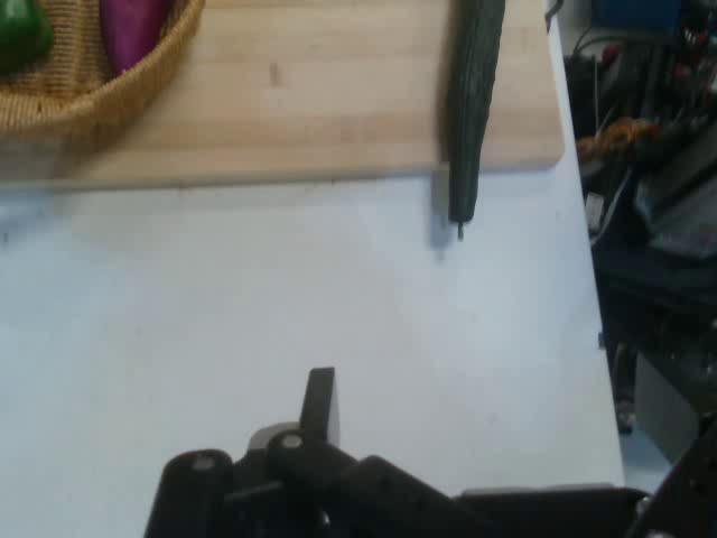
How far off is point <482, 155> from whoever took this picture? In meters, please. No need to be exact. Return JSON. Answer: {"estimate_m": 0.53}
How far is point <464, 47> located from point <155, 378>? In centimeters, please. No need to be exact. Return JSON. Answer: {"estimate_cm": 33}
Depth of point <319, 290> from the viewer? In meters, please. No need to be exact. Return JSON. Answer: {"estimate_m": 0.51}
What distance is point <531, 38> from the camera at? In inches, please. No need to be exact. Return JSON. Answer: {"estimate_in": 22}
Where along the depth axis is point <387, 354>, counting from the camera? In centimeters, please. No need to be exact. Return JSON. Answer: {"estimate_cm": 50}
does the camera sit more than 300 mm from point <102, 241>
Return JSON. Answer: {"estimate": true}
